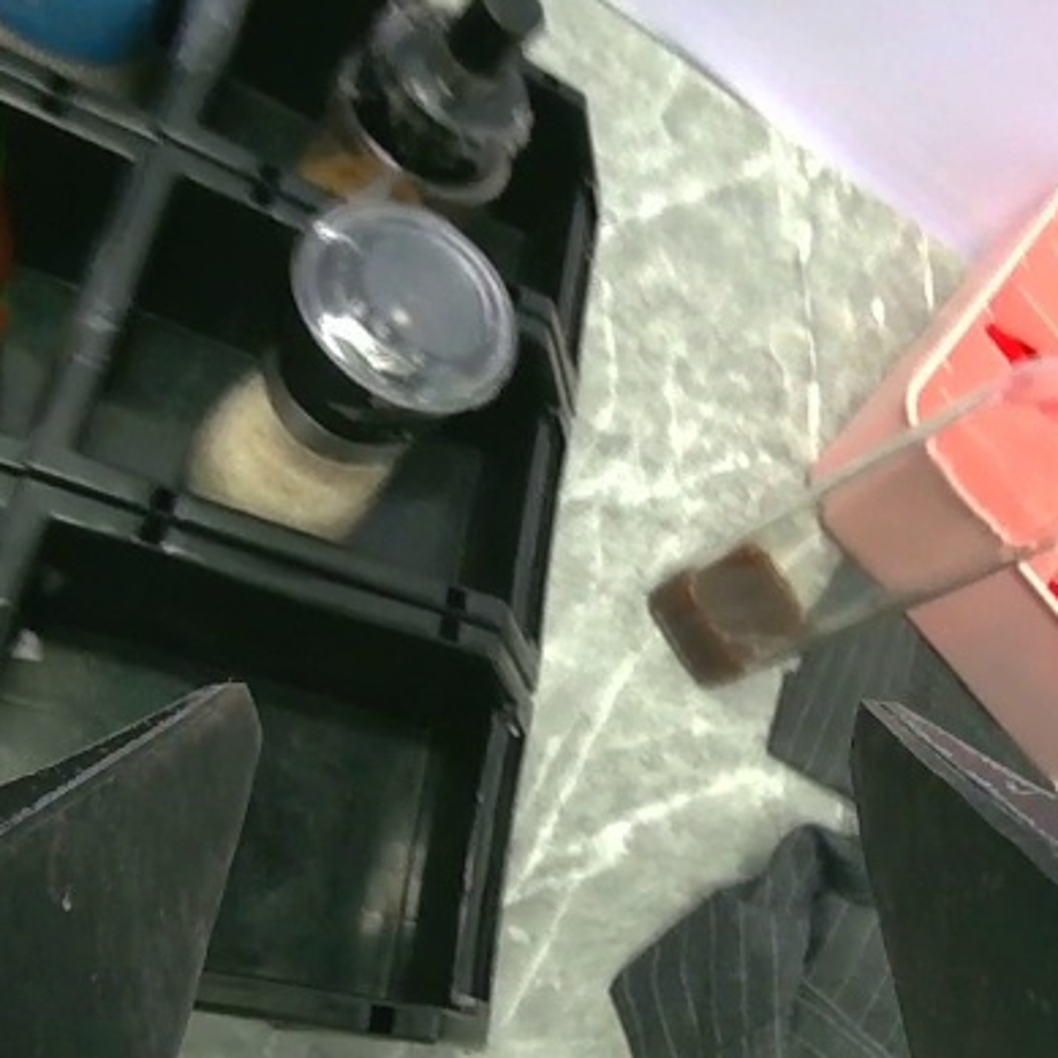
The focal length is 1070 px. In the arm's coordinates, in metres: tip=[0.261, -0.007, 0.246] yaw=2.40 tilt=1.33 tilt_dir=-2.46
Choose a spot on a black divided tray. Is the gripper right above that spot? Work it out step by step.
Black divided tray: at (112, 591)
Going straight down, the gripper lands at: (191, 897)
Offset right in the picture ≈ -0.045 m
Offset up in the picture ≈ 0.078 m
Picture right, in the arm's axes = (cos(yaw), sin(yaw)) = (cos(2.40), sin(2.40)) = (-0.737, 0.675)
Picture up, in the arm's axes = (-sin(yaw), cos(yaw)) = (-0.675, -0.737)
Move = offset right * picture right + offset up * picture up = -0.045 * (-0.737, 0.675) + 0.078 * (-0.675, -0.737) = (-0.019, -0.088) m
Goal = tip + move = (0.261, -0.007) + (-0.019, -0.088) = (0.242, -0.095) m
Distance to move = sqrt((-0.019)^2 + (-0.088)^2) = 0.090 m
Lined up (within 0.02 m)? 0.090 >= 0.02, so no
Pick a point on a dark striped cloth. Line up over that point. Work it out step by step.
Dark striped cloth: at (757, 1013)
Going straight down, the gripper lands at: (191, 897)
Offset right in the picture ≈ 0.182 m
Offset up in the picture ≈ -0.030 m
Picture right, in the arm's axes = (cos(yaw), sin(yaw)) = (cos(2.40), sin(2.40)) = (-0.737, 0.675)
Picture up, in the arm's axes = (-sin(yaw), cos(yaw)) = (-0.675, -0.737)
Move = offset right * picture right + offset up * picture up = 0.182 * (-0.737, 0.675) + (-0.030) * (-0.675, -0.737) = (-0.114, 0.145) m
Goal = tip + move = (0.261, -0.007) + (-0.114, 0.145) = (0.147, 0.138) m
Distance to move = sqrt((-0.114)^2 + 0.145^2) = 0.184 m
Lined up before the move (within 0.02 m)? 0.184 >= 0.02, so no
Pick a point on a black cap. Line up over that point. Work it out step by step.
Black cap: at (499, 20)
Going straight down, the gripper lands at: (191, 897)
Offset right in the picture ≈ 0.019 m
Offset up in the picture ≈ 0.245 m
Picture right, in the arm's axes = (cos(yaw), sin(yaw)) = (cos(2.40), sin(2.40)) = (-0.737, 0.675)
Picture up, in the arm's axes = (-sin(yaw), cos(yaw)) = (-0.675, -0.737)
Move = offset right * picture right + offset up * picture up = 0.019 * (-0.737, 0.675) + 0.245 * (-0.675, -0.737) = (-0.179, -0.168) m
Goal = tip + move = (0.261, -0.007) + (-0.179, -0.168) = (0.082, -0.175) m
Distance to move = sqrt((-0.179)^2 + (-0.168)^2) = 0.245 m
Lined up before the move (within 0.02 m)? 0.245 >= 0.02, so no
